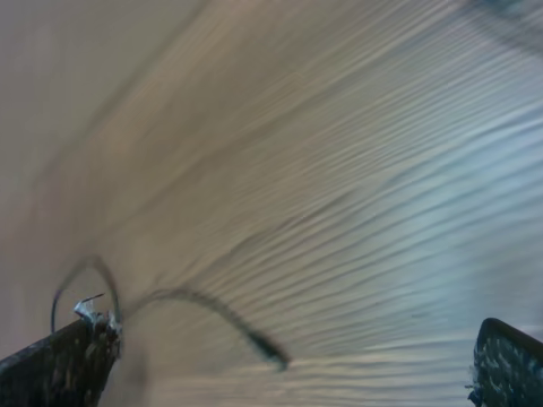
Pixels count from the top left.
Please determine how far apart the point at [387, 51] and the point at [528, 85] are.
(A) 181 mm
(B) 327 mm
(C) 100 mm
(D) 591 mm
C
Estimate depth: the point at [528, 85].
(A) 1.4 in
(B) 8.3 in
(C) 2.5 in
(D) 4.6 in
B
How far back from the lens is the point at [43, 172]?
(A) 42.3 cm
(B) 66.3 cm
B
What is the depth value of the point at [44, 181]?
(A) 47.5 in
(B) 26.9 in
B
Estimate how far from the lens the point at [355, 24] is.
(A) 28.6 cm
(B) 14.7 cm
A
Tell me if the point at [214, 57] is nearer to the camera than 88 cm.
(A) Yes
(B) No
A
